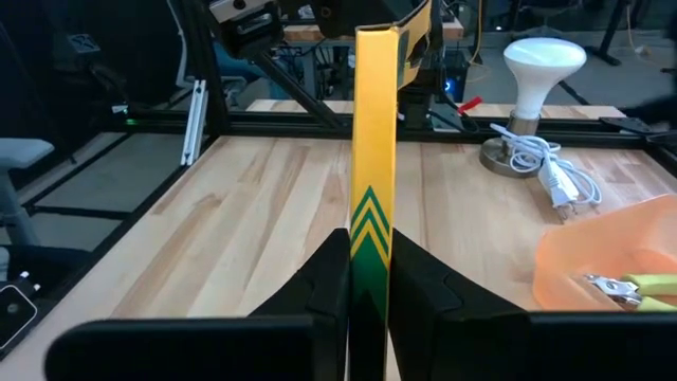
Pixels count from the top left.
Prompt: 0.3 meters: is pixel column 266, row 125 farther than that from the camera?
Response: yes

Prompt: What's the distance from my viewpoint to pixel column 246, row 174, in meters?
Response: 0.540 meters from the camera.

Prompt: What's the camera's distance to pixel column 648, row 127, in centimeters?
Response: I'd estimate 55.4 centimeters.

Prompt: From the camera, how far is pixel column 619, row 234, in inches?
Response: 13.5 inches, roughly.

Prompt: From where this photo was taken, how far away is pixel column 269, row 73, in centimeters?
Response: Roughly 57.3 centimeters from the viewpoint.

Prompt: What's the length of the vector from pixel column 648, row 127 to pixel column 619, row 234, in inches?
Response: Around 13.4 inches, point to point.

